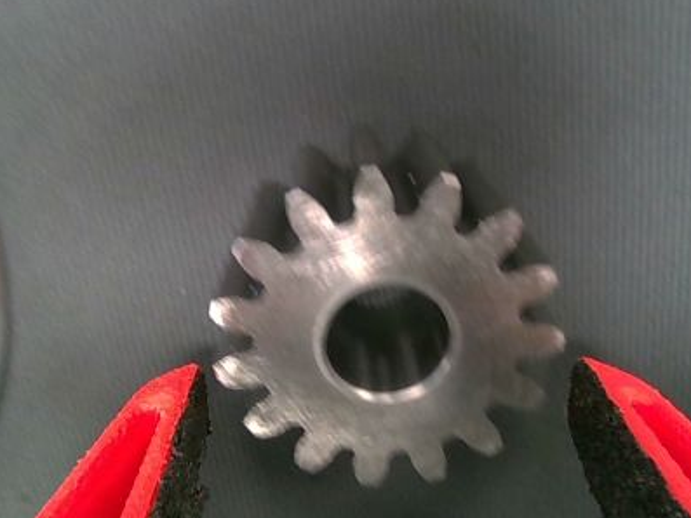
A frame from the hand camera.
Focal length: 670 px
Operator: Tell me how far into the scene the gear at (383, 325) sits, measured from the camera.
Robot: Roughly 8.5 centimetres.
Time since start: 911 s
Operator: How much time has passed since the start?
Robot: 911 s
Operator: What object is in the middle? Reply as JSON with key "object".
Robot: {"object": "metal gear"}
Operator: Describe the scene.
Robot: A silvery metal gear with a round hole in its center lies on a dark grey surface. Two red gripper fingers with rough black pads reach in from the lower left and lower right corners.
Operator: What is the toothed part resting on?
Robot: It is lying on a dark grey, finely ribbed surface.
